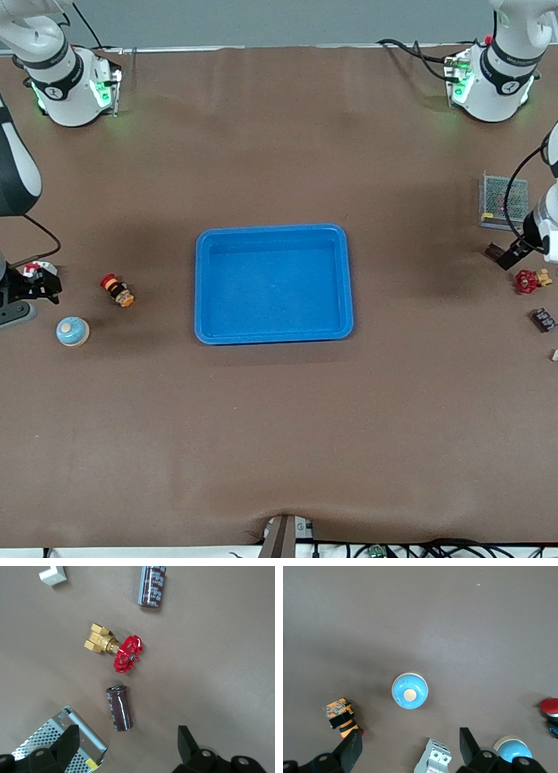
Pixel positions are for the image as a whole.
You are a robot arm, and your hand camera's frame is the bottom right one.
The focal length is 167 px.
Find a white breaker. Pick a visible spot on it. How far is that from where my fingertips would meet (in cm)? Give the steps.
Where the fingertips would meet: at (410, 730), depth ≈ 16.4 cm
White breaker: at (432, 762), depth ≈ 26.8 cm
Forward = object depth − fingertip depth = 26.8 − 16.4 = 10.4 cm
Right of the fingertips ≈ 2.9 cm
Down from the fingertips ≈ 8.9 cm
Distance = √(forward² + right² + down²) = √(10.4² + 2.9² + 8.9²) = 14.0 cm
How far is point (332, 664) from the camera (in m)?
0.30
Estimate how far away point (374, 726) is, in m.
0.31
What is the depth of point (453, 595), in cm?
29.0
